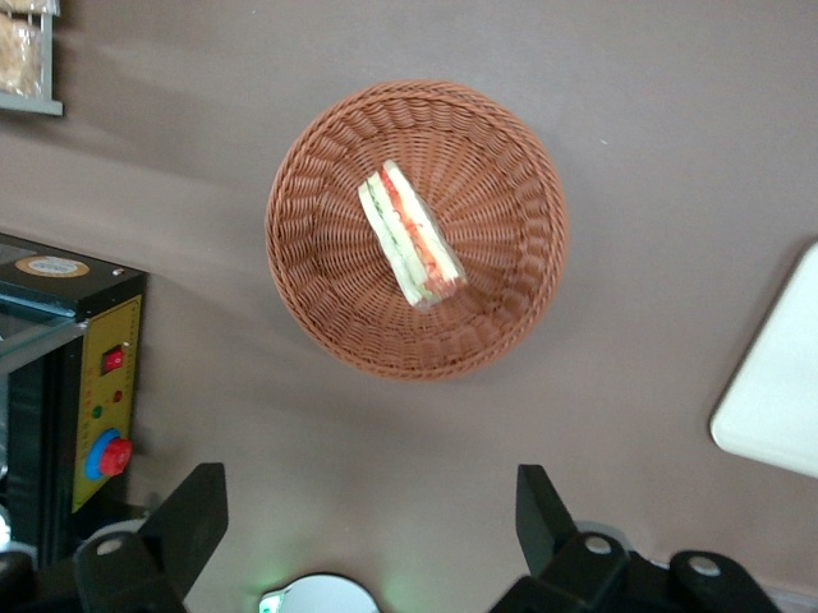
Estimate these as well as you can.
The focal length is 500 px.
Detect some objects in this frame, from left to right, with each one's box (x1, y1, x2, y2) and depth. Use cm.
1. gray metal rack: [0, 14, 64, 116]; 47.3 cm
2. brown wicker basket: [266, 80, 567, 379]; 50.2 cm
3. wrapped sandwich: [358, 161, 467, 310]; 42.2 cm
4. white tray: [711, 243, 818, 478]; 57.7 cm

